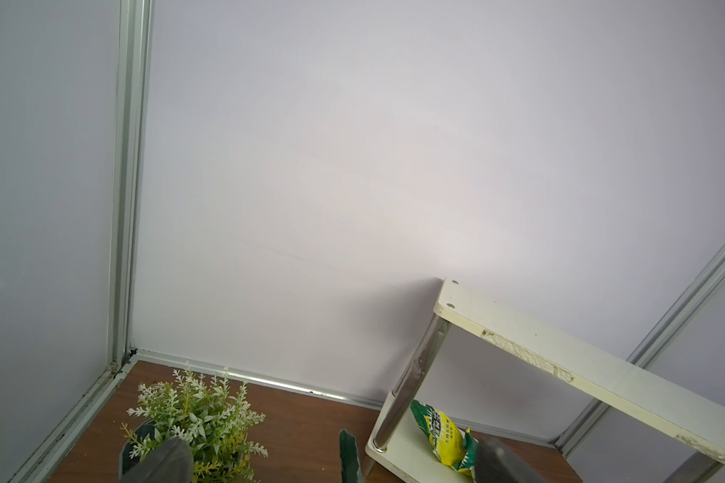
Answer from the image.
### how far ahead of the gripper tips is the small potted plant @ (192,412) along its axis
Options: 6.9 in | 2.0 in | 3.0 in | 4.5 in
6.9 in

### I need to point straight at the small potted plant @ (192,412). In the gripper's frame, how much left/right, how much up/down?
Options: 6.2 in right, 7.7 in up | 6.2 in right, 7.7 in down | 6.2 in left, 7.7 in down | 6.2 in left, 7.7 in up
6.2 in left, 7.7 in down

